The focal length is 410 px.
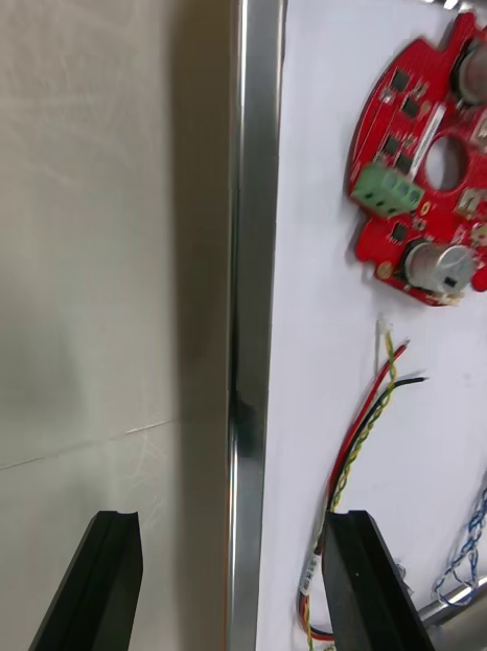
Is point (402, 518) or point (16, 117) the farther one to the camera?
point (402, 518)

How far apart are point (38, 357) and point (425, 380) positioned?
0.161 metres

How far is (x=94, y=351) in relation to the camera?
0.116 m

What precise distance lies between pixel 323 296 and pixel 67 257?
8.6 cm

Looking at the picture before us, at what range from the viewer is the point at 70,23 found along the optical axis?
9.1 cm

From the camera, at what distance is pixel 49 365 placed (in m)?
0.112

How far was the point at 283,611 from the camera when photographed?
19.4 cm

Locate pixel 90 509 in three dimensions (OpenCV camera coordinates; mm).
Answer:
(-49, 59, 131)

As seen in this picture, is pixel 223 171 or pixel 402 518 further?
pixel 402 518

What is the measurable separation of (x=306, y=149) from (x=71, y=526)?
0.140 metres

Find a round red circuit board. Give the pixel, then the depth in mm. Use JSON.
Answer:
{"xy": [420, 188], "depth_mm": 140}

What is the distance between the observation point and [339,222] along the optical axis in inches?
5.56

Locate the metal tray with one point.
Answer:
(254, 251)

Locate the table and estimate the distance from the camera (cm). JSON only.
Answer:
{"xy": [310, 252], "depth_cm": 13.9}

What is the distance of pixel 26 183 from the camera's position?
0.317 feet

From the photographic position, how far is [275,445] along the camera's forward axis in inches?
6.24

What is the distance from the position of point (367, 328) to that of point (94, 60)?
4.91 inches

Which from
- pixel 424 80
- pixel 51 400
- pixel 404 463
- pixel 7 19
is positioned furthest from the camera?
pixel 404 463

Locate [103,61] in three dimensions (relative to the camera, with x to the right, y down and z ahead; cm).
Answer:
(-3.3, -6.3, 9.6)

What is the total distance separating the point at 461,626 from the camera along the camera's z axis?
0.855 feet
